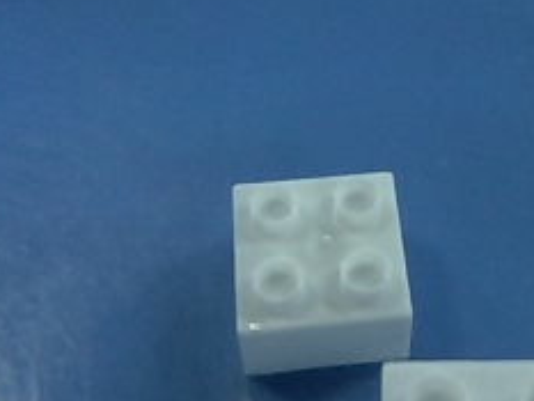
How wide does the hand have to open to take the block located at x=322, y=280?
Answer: 31 mm
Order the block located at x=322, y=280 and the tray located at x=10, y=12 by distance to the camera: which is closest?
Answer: The block
